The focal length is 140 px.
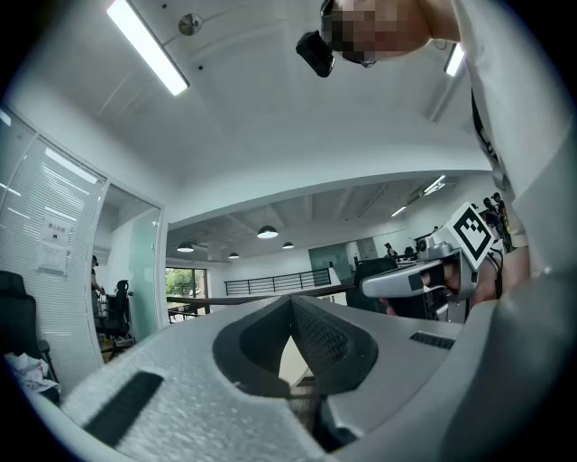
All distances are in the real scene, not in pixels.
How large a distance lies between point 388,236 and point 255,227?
282.66 inches

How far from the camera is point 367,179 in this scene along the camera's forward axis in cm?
153.9

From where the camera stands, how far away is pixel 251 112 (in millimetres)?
1777

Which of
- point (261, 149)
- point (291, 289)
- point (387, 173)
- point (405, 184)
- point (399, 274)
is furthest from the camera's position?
point (291, 289)

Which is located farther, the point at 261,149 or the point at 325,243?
the point at 325,243

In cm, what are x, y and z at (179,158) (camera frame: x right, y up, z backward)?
(-208.2, 137.0, -200.2)

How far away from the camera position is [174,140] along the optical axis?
1686 mm

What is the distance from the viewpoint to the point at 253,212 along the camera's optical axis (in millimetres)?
4942

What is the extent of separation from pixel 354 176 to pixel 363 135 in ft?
2.585

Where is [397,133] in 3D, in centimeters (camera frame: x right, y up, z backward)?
(169.8, 152.2, -154.8)

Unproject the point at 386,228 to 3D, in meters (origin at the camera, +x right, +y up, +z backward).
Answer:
(5.504, 0.088, -6.816)

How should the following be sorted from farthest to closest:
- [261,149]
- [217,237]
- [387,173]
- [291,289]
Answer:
[291,289], [217,237], [261,149], [387,173]

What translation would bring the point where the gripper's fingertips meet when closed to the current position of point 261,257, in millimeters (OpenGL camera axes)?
(-1462, -1392, -6932)

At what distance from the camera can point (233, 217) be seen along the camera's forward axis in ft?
15.694

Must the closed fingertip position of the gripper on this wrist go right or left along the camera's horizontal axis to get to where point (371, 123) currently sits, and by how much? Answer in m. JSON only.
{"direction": "right", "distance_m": 1.300}

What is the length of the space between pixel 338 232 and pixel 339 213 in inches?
47.01

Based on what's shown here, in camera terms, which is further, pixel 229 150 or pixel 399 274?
pixel 229 150

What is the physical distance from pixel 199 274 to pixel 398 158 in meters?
7.947

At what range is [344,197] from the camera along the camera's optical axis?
497.1 cm

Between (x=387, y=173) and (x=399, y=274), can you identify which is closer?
(x=399, y=274)

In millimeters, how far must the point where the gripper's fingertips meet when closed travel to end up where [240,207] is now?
1809

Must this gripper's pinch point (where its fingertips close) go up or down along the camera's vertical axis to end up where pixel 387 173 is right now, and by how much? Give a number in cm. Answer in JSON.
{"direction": "up", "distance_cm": 77.6}

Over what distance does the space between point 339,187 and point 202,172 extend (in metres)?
2.129

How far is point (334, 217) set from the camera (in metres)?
6.785

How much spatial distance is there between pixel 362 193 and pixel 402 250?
15.512 feet

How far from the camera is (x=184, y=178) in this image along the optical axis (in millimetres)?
1992

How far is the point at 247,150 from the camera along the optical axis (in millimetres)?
1851
